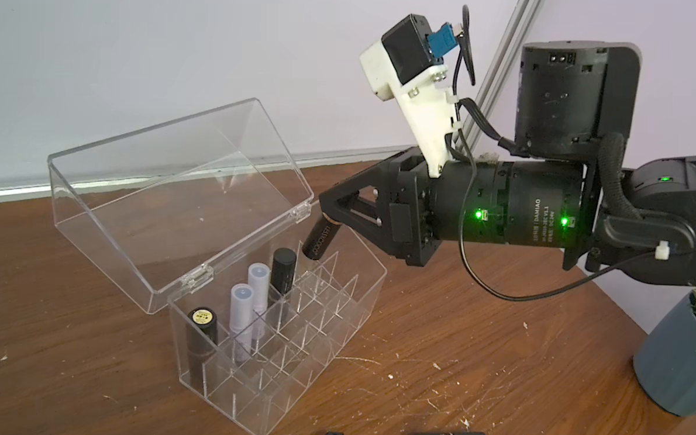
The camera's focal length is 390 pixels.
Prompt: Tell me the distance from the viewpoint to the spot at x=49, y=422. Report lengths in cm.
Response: I'd say 31.8 cm.

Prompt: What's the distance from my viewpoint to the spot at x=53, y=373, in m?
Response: The camera is 0.346 m from the spot at x=53, y=373.

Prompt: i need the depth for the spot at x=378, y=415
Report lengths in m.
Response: It's 0.358 m away.

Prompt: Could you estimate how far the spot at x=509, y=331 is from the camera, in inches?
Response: That's 18.8 in.

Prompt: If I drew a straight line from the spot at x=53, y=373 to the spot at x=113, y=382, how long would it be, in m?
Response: I'd say 0.041 m.

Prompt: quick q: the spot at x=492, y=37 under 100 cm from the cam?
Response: yep

